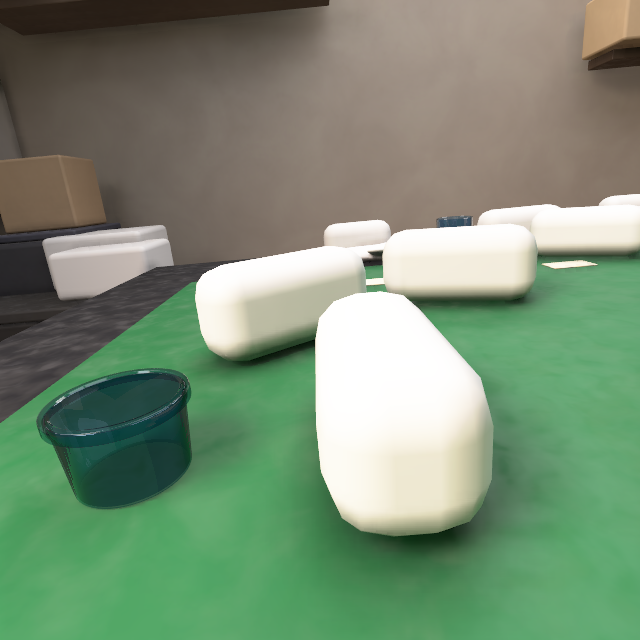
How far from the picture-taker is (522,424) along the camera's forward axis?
31.7 cm

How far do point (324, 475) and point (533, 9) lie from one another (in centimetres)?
246.4

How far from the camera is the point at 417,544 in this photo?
8.69 inches

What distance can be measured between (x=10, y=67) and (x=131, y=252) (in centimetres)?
141.3

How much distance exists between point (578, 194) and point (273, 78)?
5.334 ft

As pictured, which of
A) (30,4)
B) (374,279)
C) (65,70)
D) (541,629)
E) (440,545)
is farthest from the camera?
(65,70)

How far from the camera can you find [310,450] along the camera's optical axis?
0.309 meters

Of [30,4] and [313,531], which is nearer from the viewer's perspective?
[313,531]

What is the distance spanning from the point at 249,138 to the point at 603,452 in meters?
2.106

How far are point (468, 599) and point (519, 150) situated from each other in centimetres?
233.1

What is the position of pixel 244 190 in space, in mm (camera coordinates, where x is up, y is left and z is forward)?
(654, 381, 2139)

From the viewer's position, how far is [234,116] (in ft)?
6.691

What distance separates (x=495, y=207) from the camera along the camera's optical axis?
2.178 metres

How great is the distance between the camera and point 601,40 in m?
1.764

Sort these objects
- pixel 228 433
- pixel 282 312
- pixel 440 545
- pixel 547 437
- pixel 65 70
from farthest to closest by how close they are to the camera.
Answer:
pixel 65 70 > pixel 282 312 > pixel 228 433 > pixel 547 437 > pixel 440 545

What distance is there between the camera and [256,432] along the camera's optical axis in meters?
0.339

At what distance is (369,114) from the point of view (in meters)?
2.044

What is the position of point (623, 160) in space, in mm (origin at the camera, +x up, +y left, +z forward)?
(798, -1518, 2120)

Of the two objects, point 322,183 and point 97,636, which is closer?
point 97,636

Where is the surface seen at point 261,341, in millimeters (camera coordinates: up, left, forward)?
(-24, 64, 465)

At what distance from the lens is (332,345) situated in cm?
25.6

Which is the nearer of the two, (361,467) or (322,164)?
(361,467)

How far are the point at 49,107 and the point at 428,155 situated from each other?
1838mm
